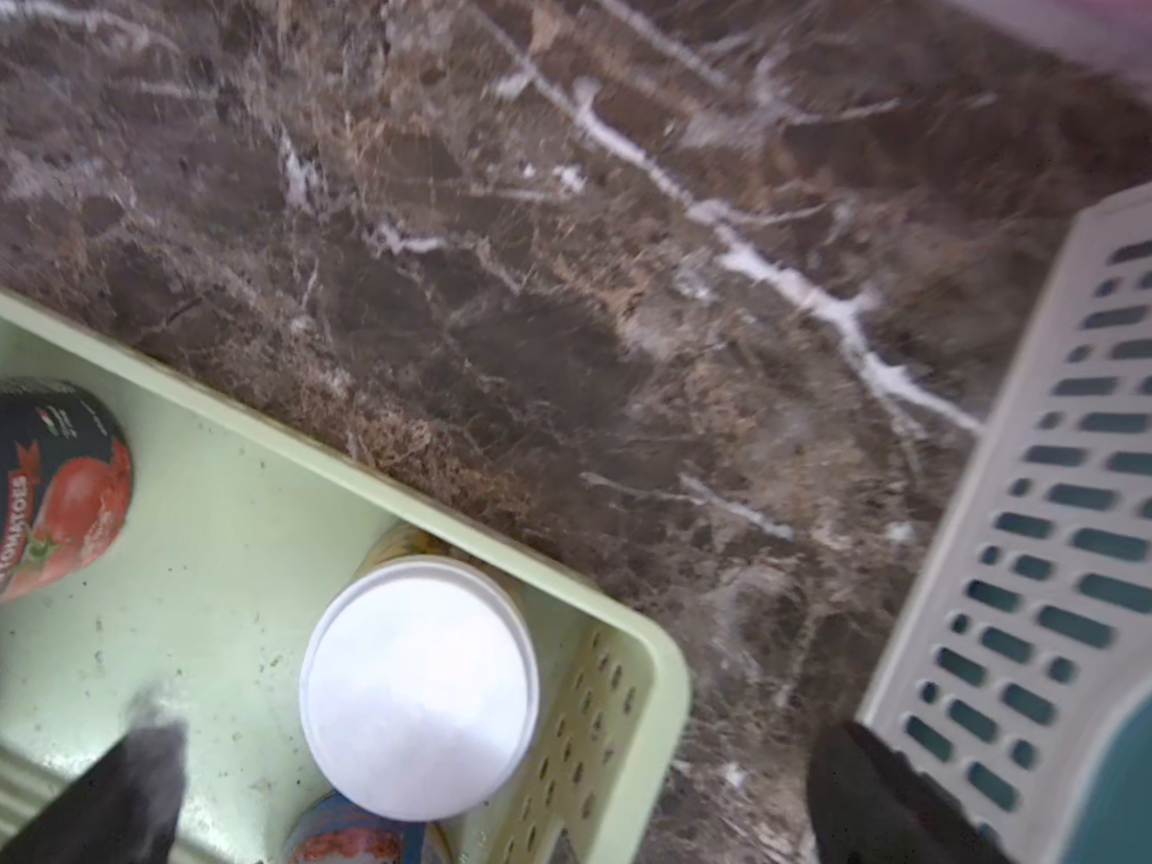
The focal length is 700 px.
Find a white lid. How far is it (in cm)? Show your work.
Location: (420, 689)
Opposite edges: (302, 718), (534, 660)
Span in the image = √((534 - 302)² + (718 - 660)²) = 239 px
Actual span ≈ 6.7 cm
Depth = focal length × actual span / span in the image = 700 × 6.7 / 239 = 19.6 cm
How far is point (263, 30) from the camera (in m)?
0.282
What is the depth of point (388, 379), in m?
0.274
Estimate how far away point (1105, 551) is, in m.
0.202
